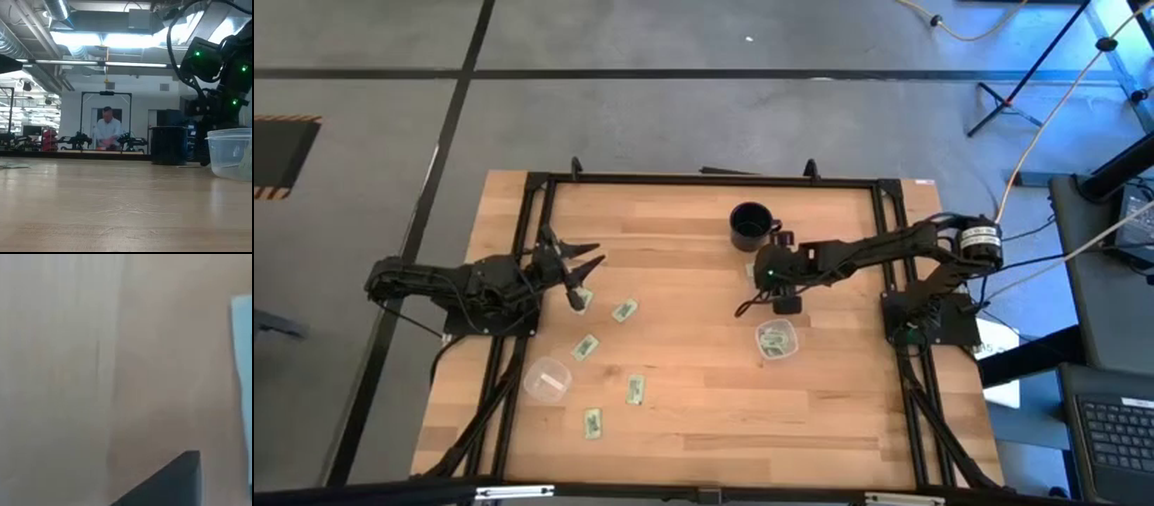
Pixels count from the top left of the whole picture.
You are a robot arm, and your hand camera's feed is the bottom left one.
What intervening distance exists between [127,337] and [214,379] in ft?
0.088

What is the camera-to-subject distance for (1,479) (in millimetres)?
107

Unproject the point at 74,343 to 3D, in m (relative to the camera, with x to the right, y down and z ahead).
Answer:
(-0.012, -0.009, 0.108)

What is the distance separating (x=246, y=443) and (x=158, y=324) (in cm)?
4.4

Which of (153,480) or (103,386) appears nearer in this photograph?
(153,480)

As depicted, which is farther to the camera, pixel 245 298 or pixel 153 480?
pixel 245 298

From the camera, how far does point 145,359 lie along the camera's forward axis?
0.365 feet

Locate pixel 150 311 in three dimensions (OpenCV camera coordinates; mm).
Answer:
(7, -18, 111)

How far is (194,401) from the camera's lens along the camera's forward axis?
0.114 meters

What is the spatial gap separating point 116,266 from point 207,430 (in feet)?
0.165

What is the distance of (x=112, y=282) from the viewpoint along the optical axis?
4.30 inches

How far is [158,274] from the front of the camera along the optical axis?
0.111 metres

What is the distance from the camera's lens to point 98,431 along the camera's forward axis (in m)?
0.110

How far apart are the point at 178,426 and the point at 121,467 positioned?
0.063 ft

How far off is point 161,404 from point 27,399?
0.109 ft

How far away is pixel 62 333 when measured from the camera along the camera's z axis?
10.8cm

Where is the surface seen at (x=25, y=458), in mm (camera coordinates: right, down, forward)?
(-24, 20, 107)

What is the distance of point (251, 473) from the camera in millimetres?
117

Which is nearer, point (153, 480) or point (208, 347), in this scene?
point (153, 480)

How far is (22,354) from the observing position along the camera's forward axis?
0.107m
